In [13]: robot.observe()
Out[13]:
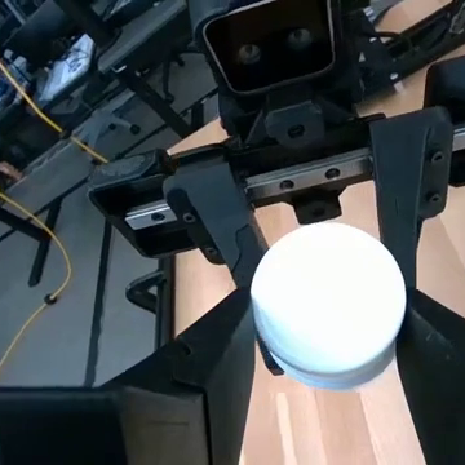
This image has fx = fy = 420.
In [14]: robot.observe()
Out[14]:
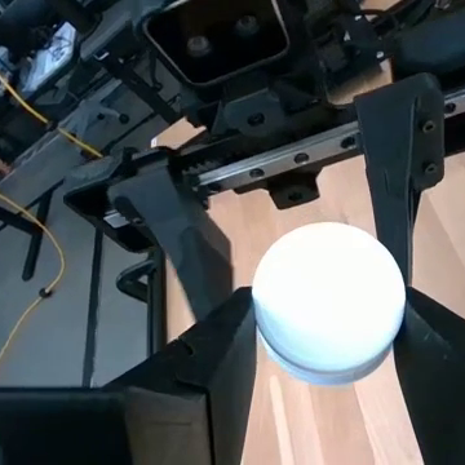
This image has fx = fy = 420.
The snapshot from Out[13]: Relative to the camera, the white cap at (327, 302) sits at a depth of 9.3cm.
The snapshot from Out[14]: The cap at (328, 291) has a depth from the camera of 8.4cm.
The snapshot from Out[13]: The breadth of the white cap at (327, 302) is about 3.4cm.
